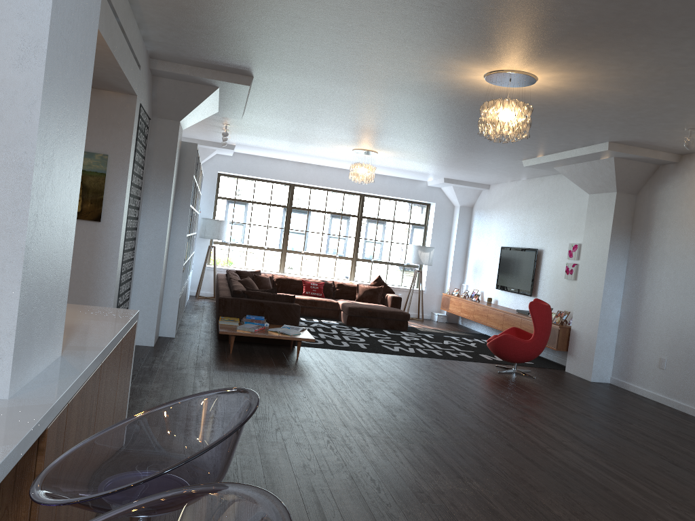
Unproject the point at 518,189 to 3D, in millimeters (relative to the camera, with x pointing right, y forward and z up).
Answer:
(3180, 11170, 1316)

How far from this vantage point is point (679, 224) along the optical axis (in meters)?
7.21

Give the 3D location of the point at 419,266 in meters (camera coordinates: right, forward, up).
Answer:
(1.63, 13.57, -0.15)

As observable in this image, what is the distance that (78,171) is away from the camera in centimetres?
220

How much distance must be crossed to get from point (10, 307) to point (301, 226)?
11.3m

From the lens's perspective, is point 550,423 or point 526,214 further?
point 526,214

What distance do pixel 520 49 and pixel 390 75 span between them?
1.39 m

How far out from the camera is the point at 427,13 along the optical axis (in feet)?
13.0

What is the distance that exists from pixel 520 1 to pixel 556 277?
6.69 metres

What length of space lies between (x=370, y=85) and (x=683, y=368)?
4.78 m

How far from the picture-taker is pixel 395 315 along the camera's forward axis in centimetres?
1065

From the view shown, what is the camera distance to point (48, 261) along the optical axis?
1936 mm

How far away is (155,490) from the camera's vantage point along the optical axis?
1.20 metres

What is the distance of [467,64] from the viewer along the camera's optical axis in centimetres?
490

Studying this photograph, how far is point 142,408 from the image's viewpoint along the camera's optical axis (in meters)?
4.50

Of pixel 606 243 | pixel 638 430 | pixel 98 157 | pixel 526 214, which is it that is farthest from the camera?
pixel 526 214

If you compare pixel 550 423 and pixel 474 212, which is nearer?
pixel 550 423

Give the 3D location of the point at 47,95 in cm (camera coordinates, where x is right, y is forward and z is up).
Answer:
(-86, 172, 47)

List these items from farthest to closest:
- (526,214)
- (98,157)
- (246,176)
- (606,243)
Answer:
(246,176)
(526,214)
(606,243)
(98,157)

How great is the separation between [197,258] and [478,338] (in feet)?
18.9

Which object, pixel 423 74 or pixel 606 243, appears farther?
pixel 606 243

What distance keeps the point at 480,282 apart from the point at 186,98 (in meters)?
7.62

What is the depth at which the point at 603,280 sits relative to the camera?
26.3 feet
